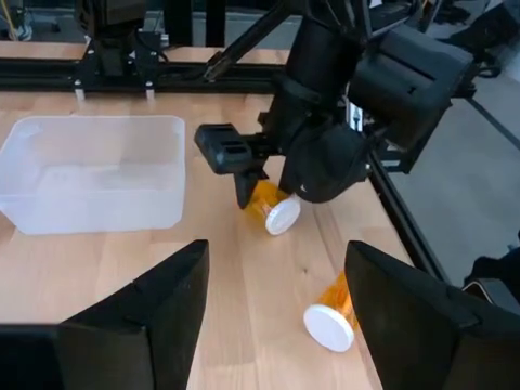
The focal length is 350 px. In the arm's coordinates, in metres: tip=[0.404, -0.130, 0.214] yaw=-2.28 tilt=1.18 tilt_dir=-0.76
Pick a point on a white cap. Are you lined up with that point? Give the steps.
White cap: pixel (327, 326)
Where the gripper would land if it went straight down: below the picture
Gap right in the picture ≈ 0.079 m
Gap up in the picture ≈ 0.075 m
Picture right, in the arm's axes = (cos(yaw), sin(yaw)) = (cos(-2.28), sin(-2.28)) = (-0.651, -0.759)
Picture up, in the arm's axes = (-sin(yaw), cos(yaw)) = (0.759, -0.651)
Move = gap right × picture right + gap up × picture up = 0.079 × (-0.651, -0.759) + 0.075 × (0.759, -0.651) = (0.005, -0.109) m
New position = tip + move = (0.404, -0.130) + (0.005, -0.109) = (0.409, -0.239) m
Distance to move = √(0.005² + (-0.109)²) = 0.109 m
Lined up (within 0.02 m)? 0.109 ≥ 0.02, so no
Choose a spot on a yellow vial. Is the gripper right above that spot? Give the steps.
Yellow vial: pixel (272, 207)
Where the gripper would land if it went straight down: below the picture
Gap right in the picture ≈ 0.037 m
Gap up in the picture ≈ 0.199 m
Picture right, in the arm's axes = (cos(yaw), sin(yaw)) = (cos(-2.28), sin(-2.28)) = (-0.651, -0.759)
Picture up, in the arm's axes = (-sin(yaw), cos(yaw)) = (0.759, -0.651)
Move = gap right × picture right + gap up × picture up = 0.037 × (-0.651, -0.759) + 0.199 × (0.759, -0.651) = (0.127, -0.158) m
New position = tip + move = (0.404, -0.130) + (0.127, -0.158) = (0.531, -0.288) m
Distance to move = √(0.127² + (-0.158)²) = 0.203 m
Lined up (within 0.02 m)? 0.203 ≥ 0.02, so no
